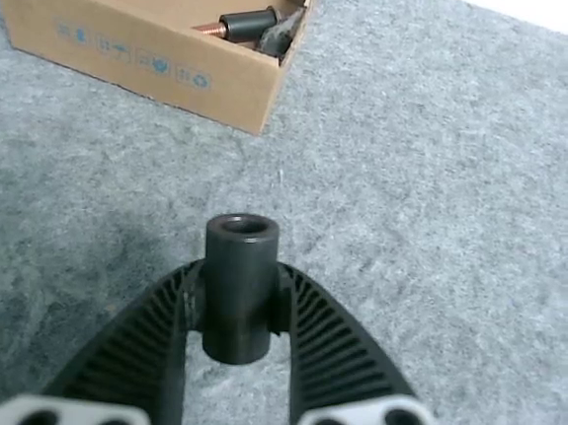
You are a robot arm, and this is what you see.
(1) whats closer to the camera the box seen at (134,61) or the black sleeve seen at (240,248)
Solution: The black sleeve, by the look of it.
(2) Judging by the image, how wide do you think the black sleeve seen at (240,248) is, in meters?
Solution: 0.02 meters wide.
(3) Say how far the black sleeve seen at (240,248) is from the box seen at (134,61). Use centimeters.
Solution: I get 16 centimeters.
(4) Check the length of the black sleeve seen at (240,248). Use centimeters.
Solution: That's around 4 centimeters.
